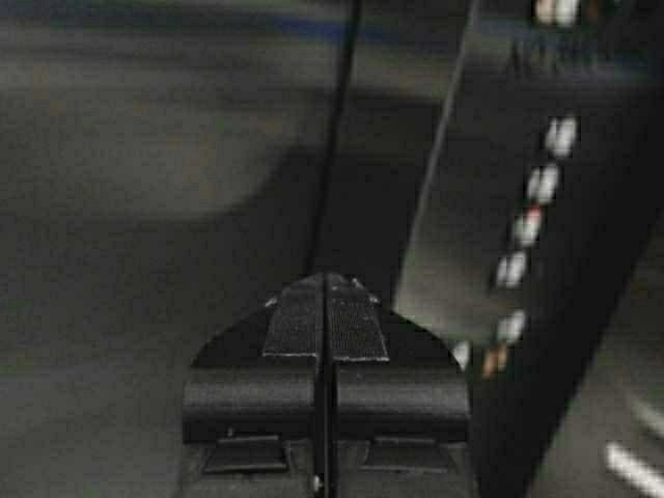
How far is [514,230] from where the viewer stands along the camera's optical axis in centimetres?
55.7

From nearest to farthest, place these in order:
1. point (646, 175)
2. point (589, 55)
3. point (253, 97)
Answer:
point (253, 97)
point (589, 55)
point (646, 175)

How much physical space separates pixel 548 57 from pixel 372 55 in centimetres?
13.3

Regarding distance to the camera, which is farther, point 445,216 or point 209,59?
point 445,216

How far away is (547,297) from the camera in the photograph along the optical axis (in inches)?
27.66

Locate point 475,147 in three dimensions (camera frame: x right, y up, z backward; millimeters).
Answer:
(92, 78, -447)

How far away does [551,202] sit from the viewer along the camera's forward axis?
58.4 centimetres

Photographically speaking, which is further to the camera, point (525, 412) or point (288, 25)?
point (525, 412)

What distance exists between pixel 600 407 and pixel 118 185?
24.61 inches

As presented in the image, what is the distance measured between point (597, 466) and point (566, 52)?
20.61 inches

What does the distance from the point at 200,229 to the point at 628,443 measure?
0.584 meters

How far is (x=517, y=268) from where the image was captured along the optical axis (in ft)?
1.964

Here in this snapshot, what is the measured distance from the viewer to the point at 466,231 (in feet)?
1.634

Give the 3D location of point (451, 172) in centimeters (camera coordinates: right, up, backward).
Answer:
(7.6, 6.2, -44.2)

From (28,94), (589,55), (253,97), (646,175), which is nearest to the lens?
(28,94)

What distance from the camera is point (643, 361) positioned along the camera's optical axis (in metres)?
0.727

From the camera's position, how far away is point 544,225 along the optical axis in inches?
23.55

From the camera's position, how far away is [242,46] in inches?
13.87

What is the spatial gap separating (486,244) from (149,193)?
0.902 feet

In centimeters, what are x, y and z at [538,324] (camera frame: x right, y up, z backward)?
(21.8, -5.8, -73.0)

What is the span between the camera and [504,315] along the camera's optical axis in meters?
0.645

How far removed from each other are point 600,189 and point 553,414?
308 millimetres

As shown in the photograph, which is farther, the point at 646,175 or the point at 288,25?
the point at 646,175
